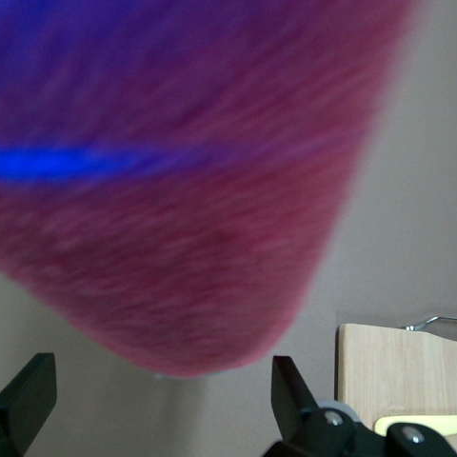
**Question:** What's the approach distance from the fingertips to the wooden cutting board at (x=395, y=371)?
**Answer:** 16.1 cm or so.

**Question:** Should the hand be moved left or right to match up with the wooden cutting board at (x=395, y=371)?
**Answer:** Right, that's it.

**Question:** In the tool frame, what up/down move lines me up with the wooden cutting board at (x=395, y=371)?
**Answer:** The gripper should go 9.0 cm down.

